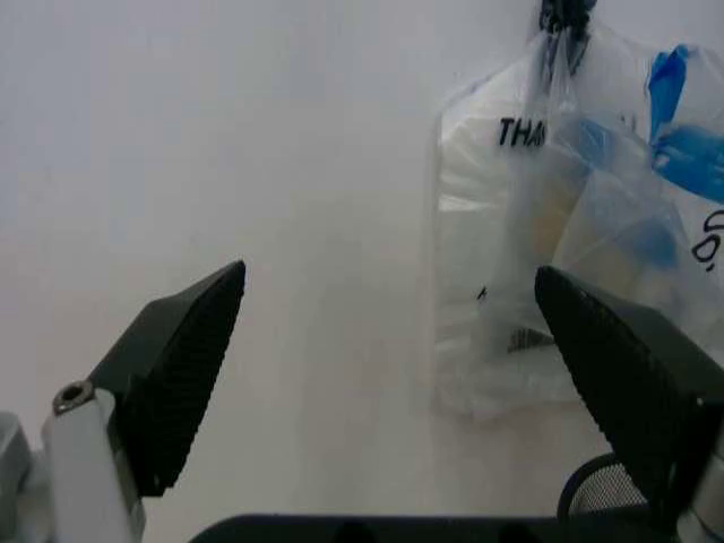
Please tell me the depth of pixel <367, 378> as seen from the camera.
Measured from the camera, pixel <367, 378> is 500 millimeters away.
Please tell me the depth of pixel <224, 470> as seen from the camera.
Measured from the camera, pixel <224, 470> is 507 millimeters away.
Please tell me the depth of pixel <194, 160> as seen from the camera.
Measured from the camera, pixel <194, 160> is 431 millimeters away.
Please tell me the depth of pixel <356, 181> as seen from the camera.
Measured from the camera, pixel <356, 181> is 453 millimeters away.
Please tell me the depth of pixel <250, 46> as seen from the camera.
Measured from the camera, pixel <250, 46> is 415 millimeters away.
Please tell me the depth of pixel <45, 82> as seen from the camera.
Measured from the camera, pixel <45, 82> is 403 millimeters away.
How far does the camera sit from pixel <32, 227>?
Measured from the camera, pixel <32, 227> is 429 millimeters away.
